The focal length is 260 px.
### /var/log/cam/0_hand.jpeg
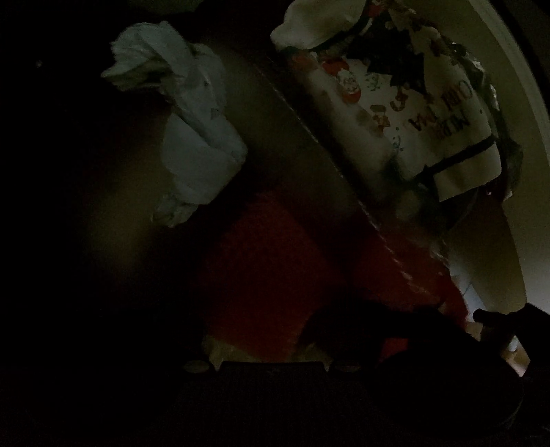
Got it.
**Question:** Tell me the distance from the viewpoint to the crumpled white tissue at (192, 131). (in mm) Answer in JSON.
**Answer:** {"result_mm": 120}

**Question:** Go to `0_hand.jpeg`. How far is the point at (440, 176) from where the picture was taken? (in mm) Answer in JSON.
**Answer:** {"result_mm": 161}

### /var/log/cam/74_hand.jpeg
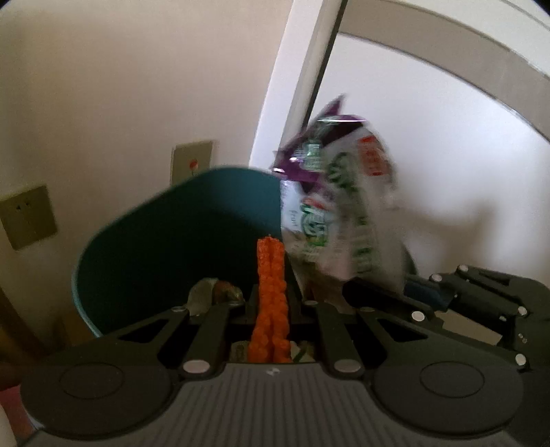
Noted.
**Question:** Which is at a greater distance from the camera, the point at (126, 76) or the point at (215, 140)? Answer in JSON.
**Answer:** {"result": "point at (215, 140)"}

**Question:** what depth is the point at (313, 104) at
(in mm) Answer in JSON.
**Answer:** {"result_mm": 417}

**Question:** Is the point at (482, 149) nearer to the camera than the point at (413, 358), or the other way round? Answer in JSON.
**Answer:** {"result": "point at (413, 358)"}

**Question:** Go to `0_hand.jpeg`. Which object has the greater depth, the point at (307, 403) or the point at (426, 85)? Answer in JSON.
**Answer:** {"result": "point at (426, 85)"}

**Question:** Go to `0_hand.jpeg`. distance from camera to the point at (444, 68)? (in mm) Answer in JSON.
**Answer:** {"result_mm": 115}

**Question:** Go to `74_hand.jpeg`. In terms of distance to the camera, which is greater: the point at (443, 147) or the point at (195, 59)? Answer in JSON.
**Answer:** {"result": "point at (443, 147)"}

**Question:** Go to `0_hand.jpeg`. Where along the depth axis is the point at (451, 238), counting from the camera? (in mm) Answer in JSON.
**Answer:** {"result_mm": 220}

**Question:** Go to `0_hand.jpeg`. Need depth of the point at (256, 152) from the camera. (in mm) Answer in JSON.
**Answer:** {"result_mm": 156}

